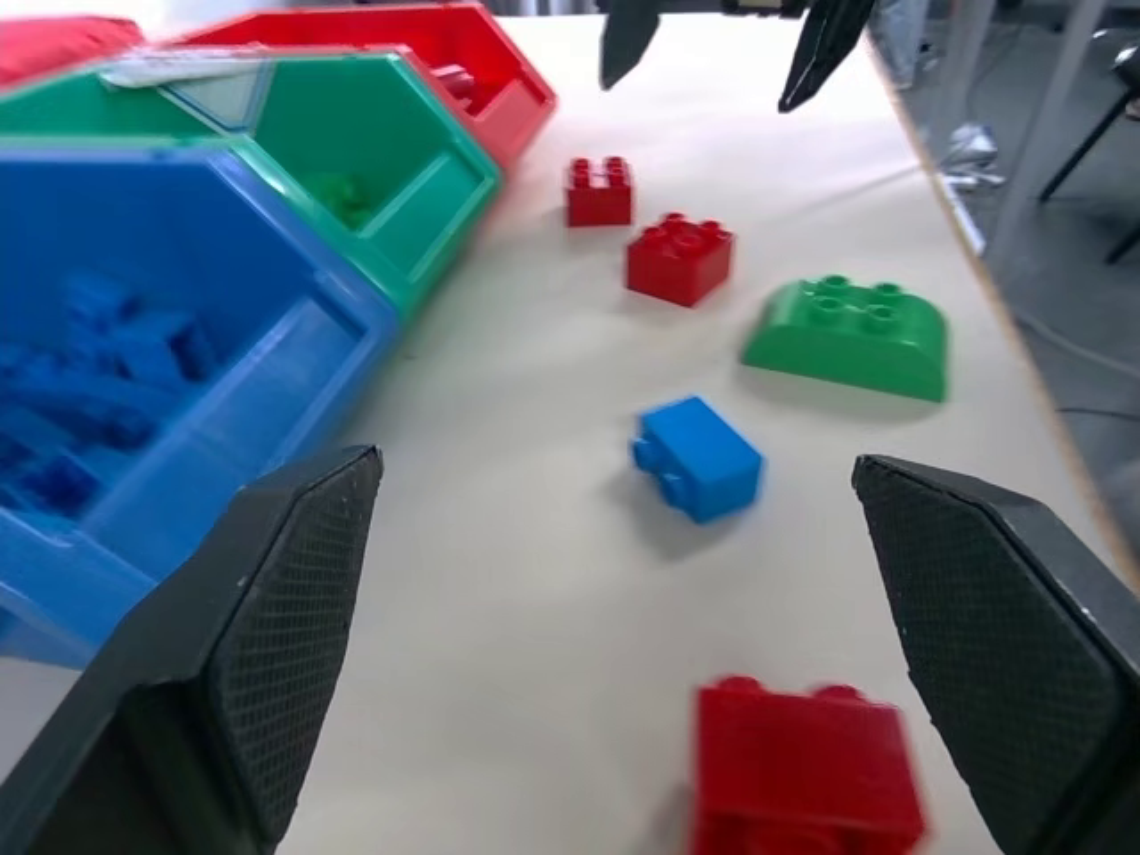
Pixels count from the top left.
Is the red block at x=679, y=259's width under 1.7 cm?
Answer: no
